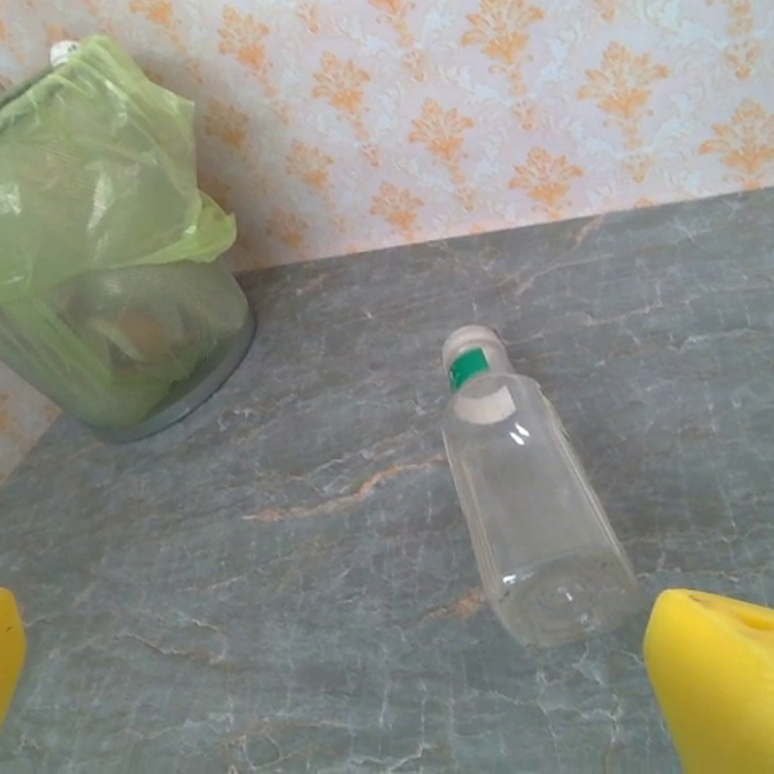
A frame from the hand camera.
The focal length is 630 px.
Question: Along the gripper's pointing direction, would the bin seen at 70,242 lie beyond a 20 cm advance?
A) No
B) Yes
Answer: B)

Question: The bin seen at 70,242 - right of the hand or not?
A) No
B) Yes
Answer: A)

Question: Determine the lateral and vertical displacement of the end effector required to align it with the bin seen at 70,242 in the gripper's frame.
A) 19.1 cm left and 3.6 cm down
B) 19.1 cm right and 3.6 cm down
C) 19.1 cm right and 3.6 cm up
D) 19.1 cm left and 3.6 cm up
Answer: A)

